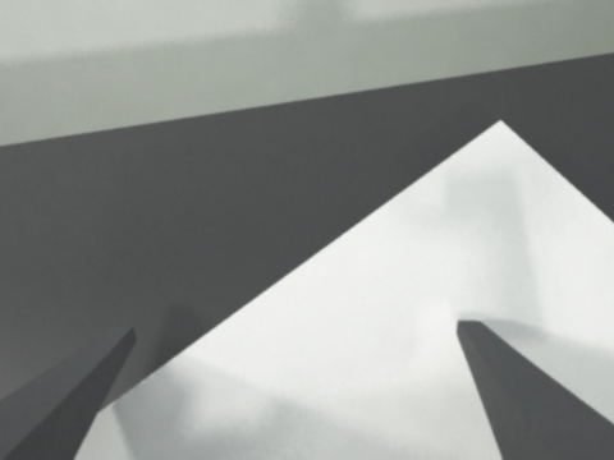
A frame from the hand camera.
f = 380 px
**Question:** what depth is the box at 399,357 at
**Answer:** roughly 11.1 cm

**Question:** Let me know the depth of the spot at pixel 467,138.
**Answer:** roughly 17.0 cm

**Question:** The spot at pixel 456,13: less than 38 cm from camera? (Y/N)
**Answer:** N

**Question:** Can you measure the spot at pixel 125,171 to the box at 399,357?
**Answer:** roughly 12.6 cm

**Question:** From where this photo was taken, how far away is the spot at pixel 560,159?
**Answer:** roughly 16.7 cm

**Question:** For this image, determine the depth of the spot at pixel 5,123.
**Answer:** roughly 61.6 cm

